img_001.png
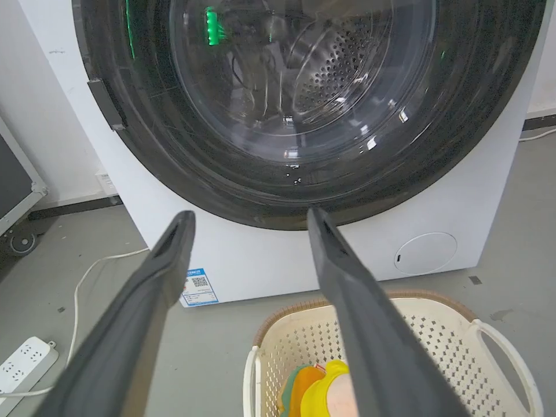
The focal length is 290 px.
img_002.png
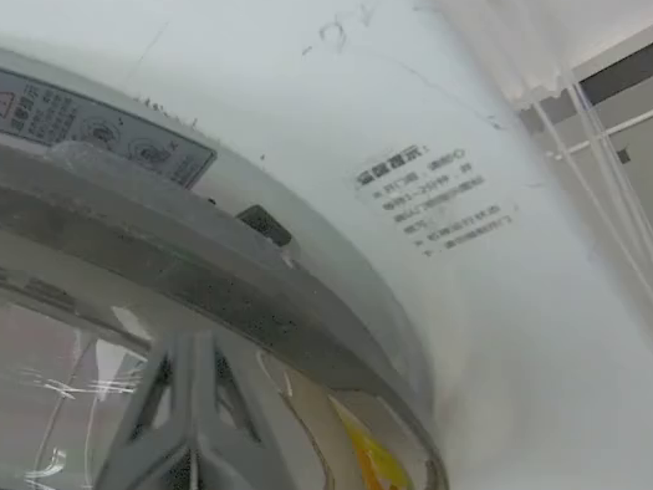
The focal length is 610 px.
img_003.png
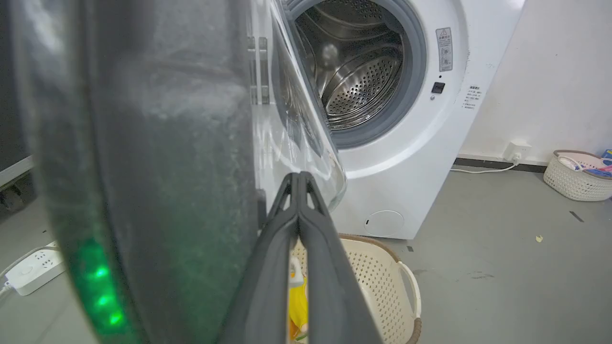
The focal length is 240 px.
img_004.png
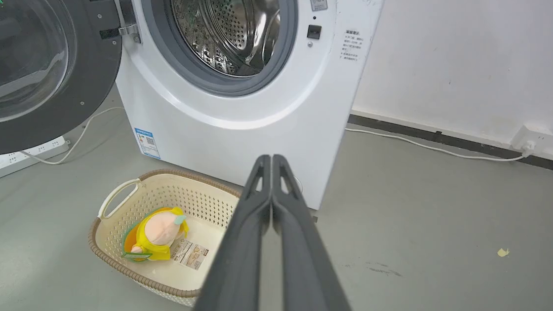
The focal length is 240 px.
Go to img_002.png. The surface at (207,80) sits one hundred sixty-nine millimetres from the camera.
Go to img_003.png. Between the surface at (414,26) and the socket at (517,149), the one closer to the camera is the surface at (414,26).
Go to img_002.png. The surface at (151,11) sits one hundred fifty-four millimetres from the camera.
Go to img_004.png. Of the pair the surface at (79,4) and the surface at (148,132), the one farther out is the surface at (148,132).
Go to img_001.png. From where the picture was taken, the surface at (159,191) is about four hundred twenty-eight millimetres away.
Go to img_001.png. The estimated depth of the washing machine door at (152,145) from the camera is three hundred fifty-two millimetres.
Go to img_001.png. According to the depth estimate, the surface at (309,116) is four hundred seventeen millimetres from the camera.
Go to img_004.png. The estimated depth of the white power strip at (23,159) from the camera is seven hundred fifty-five millimetres.
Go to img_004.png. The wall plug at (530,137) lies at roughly eight hundred sixty-three millimetres from the camera.
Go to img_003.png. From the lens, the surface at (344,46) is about seven hundred eighty-seven millimetres away.
